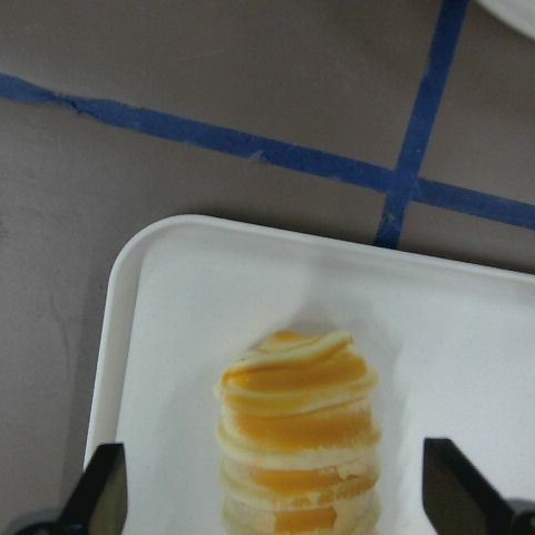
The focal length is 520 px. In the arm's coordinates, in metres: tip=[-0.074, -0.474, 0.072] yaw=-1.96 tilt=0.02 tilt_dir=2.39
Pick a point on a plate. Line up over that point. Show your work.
Plate: at (477, 350)
Spot straight below the gripper: (265, 406)
Offset right in the picture ≈ 0.096 m
Offset up in the picture ≈ 0.009 m
Picture right, in the arm's axes = (cos(yaw), sin(yaw)) = (cos(-1.96), sin(-1.96)) = (-0.379, -0.925)
Picture up, in the arm's axes = (-sin(yaw), cos(yaw)) = (0.925, -0.379)
Move = offset right × picture right + offset up × picture up = 0.096 × (-0.379, -0.925) + 0.009 × (0.925, -0.379) = (-0.028, -0.092) m
Goal = tip + move = (-0.074, -0.474) + (-0.028, -0.092) = (-0.102, -0.566) m
Distance to move = √((-0.028)² + (-0.092)²) = 0.096 m
Lined up before moving (within 0.02 m)? 0.096 ≥ 0.02, so no
